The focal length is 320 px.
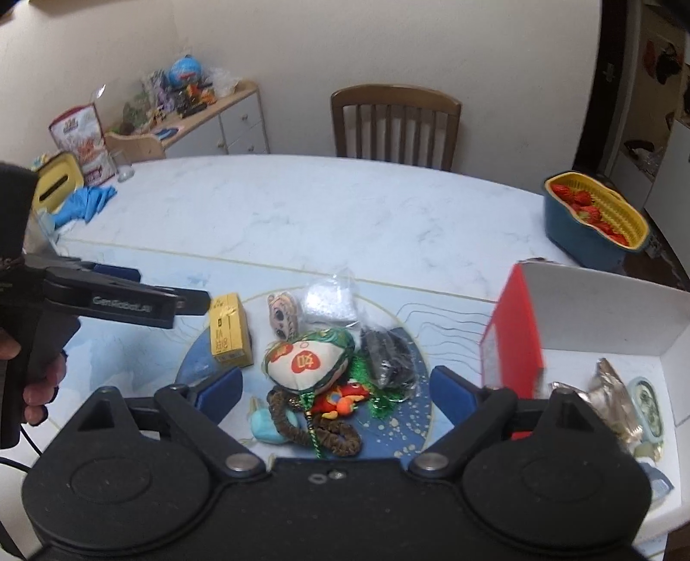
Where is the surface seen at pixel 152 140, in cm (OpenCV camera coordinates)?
(-48.1, -40.1, 66.1)

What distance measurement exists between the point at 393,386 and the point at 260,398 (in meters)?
0.118

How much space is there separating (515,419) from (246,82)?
4.474ft

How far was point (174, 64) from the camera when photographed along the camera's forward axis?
90.7cm

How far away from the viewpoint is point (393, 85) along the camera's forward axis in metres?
0.921

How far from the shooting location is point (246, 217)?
0.463 metres

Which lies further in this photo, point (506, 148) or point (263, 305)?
point (506, 148)

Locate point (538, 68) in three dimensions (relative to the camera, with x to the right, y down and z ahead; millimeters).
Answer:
(703, -796, 751)

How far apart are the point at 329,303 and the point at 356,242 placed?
0.124 metres

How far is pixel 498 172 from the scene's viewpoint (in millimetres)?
1107

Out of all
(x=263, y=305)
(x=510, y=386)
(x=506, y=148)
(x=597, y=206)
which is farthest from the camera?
(x=506, y=148)

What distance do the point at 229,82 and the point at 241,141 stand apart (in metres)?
0.262

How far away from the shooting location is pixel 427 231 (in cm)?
41.9

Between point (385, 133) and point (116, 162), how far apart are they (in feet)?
2.959

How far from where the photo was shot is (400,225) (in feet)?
1.409

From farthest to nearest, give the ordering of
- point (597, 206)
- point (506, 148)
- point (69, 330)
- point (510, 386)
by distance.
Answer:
1. point (506, 148)
2. point (597, 206)
3. point (510, 386)
4. point (69, 330)

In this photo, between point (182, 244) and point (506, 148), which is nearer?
point (182, 244)

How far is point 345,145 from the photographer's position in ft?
3.603

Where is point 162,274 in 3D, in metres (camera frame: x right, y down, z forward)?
(-0.242, -0.029, 0.394)

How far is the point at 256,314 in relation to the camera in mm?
339

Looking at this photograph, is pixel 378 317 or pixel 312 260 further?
pixel 312 260

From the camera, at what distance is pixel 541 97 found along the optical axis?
0.825 m

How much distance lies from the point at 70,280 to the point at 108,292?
0.024 metres
